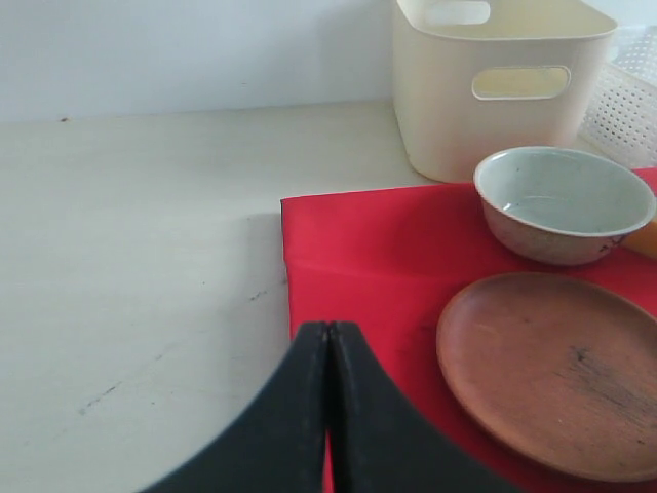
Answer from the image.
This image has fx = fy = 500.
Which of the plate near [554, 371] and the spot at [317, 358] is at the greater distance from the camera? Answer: The plate near [554, 371].
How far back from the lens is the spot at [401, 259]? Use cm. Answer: 39.5 centimeters.
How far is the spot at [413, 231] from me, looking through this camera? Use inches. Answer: 16.6 inches.
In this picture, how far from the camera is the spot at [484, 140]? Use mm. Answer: 463 millimeters.
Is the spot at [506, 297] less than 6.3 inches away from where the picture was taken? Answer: No.
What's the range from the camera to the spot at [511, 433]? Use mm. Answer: 264 millimeters.
